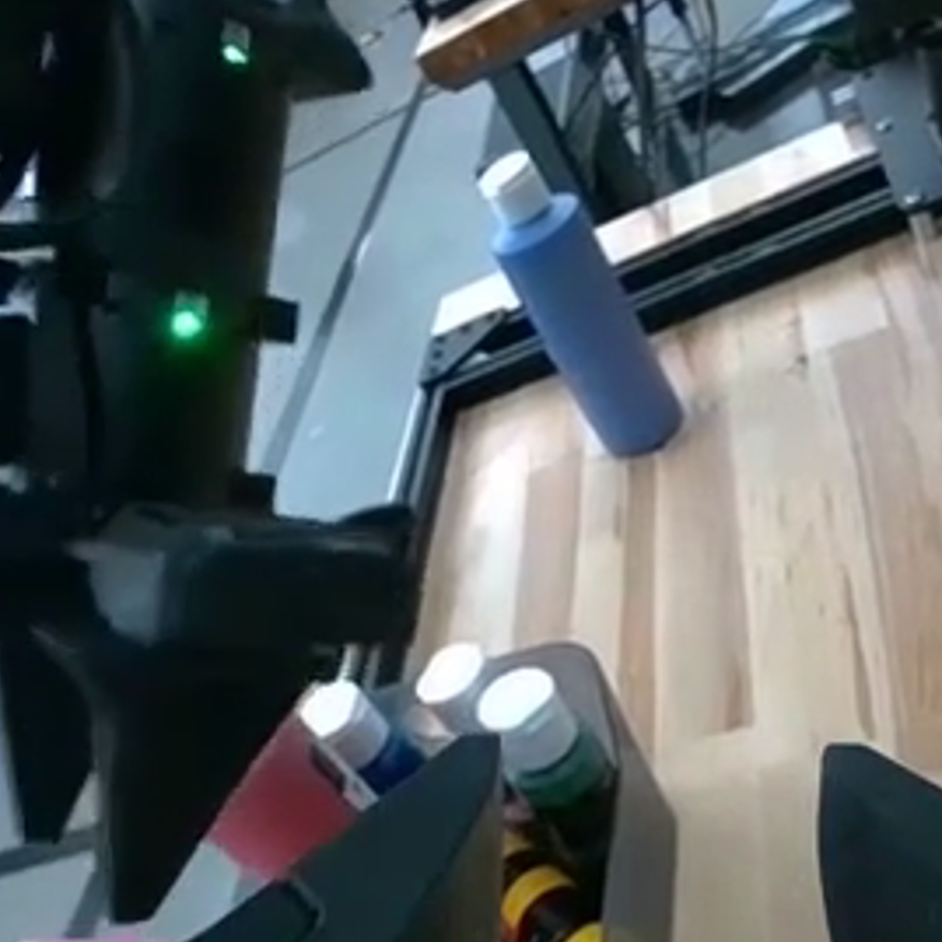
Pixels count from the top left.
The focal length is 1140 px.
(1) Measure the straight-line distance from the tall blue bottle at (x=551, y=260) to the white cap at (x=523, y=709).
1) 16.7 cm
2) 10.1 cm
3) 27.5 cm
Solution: 3)
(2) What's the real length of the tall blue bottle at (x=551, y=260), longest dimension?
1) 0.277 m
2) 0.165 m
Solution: 2)
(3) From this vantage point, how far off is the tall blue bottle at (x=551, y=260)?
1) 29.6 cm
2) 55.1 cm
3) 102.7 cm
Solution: 2)
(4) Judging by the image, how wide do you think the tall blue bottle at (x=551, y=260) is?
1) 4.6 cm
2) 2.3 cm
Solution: 1)
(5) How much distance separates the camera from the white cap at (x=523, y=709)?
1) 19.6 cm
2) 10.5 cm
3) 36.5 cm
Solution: 3)
